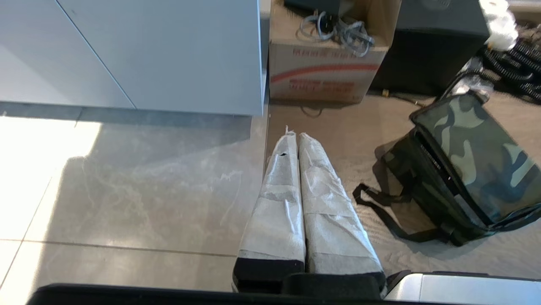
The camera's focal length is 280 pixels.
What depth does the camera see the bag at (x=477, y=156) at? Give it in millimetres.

I'd estimate 621 mm.

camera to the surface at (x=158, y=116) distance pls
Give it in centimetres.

It's about 85.9 cm away.

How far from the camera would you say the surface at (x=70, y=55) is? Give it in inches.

22.4 in.

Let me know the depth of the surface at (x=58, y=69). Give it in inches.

About 24.2 in from the camera.

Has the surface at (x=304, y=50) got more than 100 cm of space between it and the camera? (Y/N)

N

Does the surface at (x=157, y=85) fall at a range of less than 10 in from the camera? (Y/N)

N

